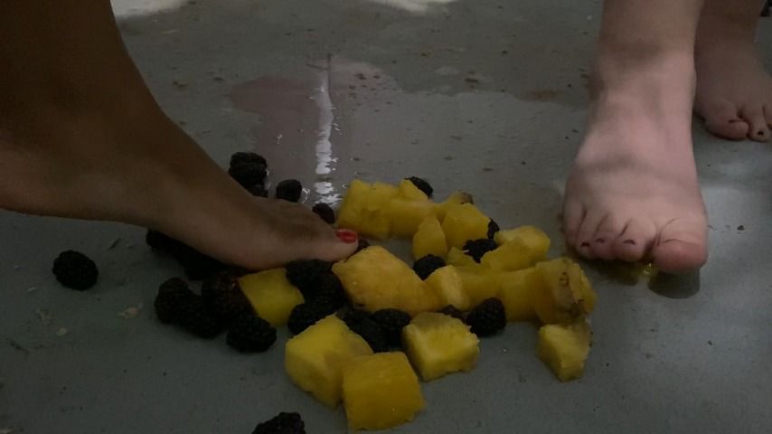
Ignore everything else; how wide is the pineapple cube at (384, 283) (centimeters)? 3.0 centimeters
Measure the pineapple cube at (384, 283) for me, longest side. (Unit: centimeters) 5.8 centimeters
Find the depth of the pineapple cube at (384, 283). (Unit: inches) 26.7 inches
